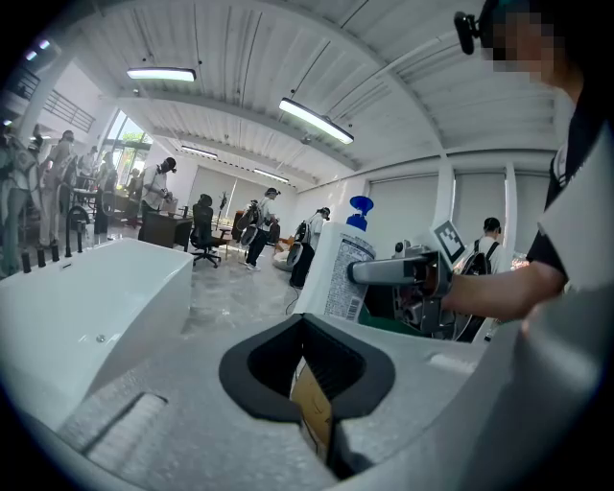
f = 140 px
sensor-to-white bottle located at x=336, y=278 distance (m): 0.16
the surface at x=266, y=232 depth estimate (m): 2.86
less depth (the surface at x=224, y=169 vs the office chair located at x=202, y=235): office chair located at x=202, y=235
3D distance between the office chair located at x=202, y=235 and the white bottle located at x=336, y=278 (m): 2.58
estimated depth of the surface at x=381, y=203 (m): 2.76
lens-to-surface at x=325, y=262 distance (m): 0.16
